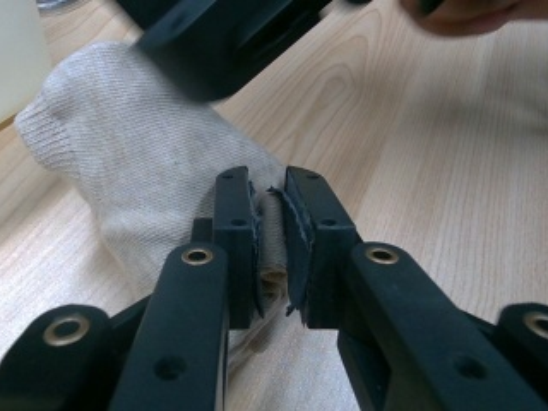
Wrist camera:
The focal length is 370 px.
Comparing the beige knitted sock at pixel [134, 154] and pixel [405, 321], the smaller distance from the camera belongs to pixel [405, 321].
Comparing pixel [33, 208] and pixel [535, 89], the smaller distance from the camera belongs to pixel [33, 208].
Comparing pixel [317, 290] and pixel [511, 230], the smaller distance from the camera belongs to pixel [317, 290].
Comparing pixel [321, 124] and pixel [166, 387], the smaller distance from the camera belongs to pixel [166, 387].
The distance separating the beige knitted sock at pixel [134, 154] and pixel [405, 321] is roughly 6.9 cm.
